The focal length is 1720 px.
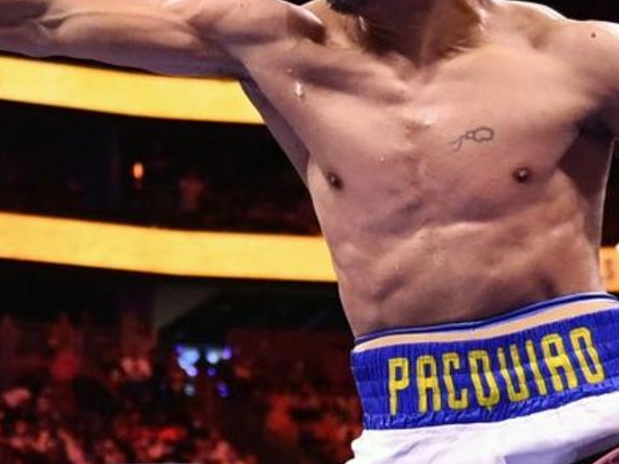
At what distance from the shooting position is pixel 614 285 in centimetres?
1243

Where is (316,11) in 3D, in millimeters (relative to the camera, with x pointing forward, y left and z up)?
(2283, -9, 293)

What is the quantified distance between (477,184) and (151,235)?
10.3 meters

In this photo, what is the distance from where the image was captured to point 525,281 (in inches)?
82.8

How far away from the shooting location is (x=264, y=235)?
12427mm

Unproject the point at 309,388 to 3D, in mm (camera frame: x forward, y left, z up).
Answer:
(11157, 3, -1014)

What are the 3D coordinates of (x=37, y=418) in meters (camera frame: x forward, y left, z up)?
(10.17, 1.62, -1.12)

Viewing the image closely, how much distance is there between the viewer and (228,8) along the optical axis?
7.18ft

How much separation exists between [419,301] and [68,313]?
34.5ft

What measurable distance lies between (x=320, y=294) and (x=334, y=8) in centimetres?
1042

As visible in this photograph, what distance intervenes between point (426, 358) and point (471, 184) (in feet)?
0.73

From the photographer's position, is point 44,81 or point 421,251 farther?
point 44,81

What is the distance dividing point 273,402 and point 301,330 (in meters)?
1.20

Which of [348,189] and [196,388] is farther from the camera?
[196,388]

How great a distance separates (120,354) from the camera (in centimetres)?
1129

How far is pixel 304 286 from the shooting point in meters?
12.6

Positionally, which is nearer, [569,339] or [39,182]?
[569,339]

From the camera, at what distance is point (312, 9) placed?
2285 millimetres

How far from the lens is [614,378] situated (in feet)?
6.84

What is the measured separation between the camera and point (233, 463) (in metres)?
10.0

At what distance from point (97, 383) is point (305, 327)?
243cm
